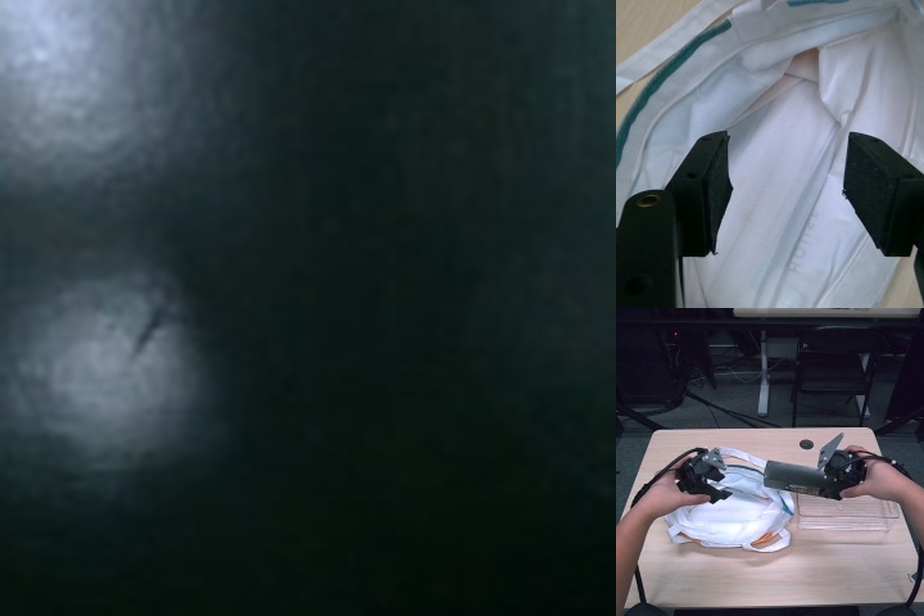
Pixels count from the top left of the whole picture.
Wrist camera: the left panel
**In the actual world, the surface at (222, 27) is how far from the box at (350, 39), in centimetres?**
My estimate is 0.7 cm.

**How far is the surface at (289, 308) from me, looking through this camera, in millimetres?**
Roughly 72 mm.

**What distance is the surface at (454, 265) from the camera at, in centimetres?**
Somewhere near 7.3 cm.

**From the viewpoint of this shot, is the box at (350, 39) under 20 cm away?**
yes

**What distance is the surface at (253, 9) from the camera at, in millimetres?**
Around 71 mm.

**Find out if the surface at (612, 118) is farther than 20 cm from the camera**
no

